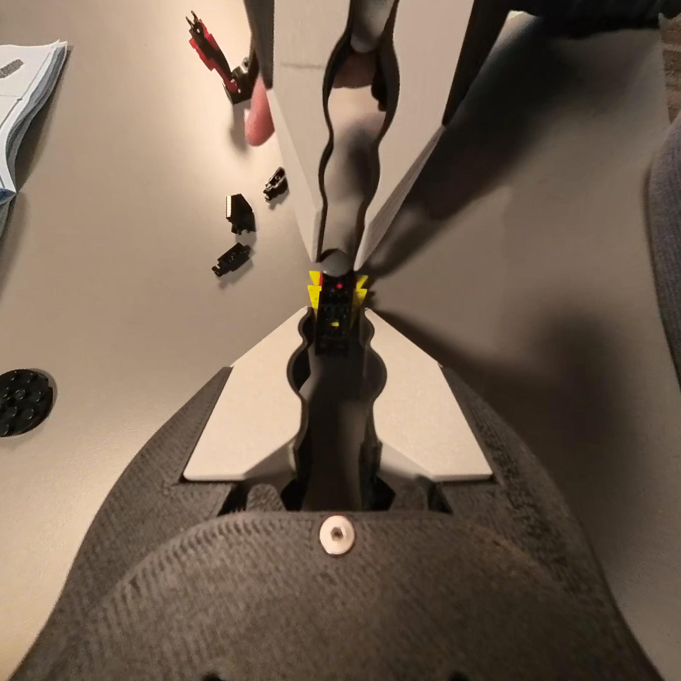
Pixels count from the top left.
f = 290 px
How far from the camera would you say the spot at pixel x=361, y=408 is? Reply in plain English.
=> Around 14.2 cm.
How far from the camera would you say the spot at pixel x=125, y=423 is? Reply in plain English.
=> Around 13.8 cm.
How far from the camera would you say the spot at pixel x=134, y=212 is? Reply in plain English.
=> Around 17.2 cm.
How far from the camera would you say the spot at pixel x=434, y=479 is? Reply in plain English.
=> Around 6.3 cm.
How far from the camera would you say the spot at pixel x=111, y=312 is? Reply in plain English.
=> Around 15.4 cm.
